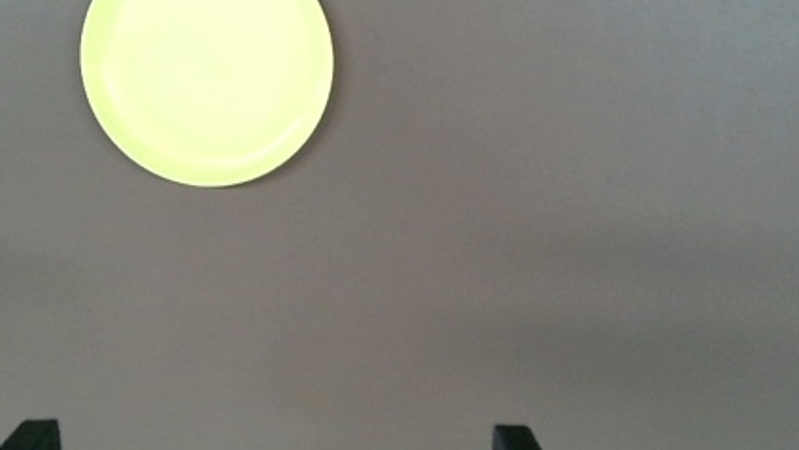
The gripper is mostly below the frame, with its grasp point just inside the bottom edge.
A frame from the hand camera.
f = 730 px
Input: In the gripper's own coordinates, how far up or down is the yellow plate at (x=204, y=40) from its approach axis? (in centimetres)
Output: Up: 11.6 cm.
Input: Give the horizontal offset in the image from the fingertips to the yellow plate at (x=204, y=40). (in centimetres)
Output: Left: 8.1 cm.
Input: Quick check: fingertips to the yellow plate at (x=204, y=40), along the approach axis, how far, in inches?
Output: 15.5 in.
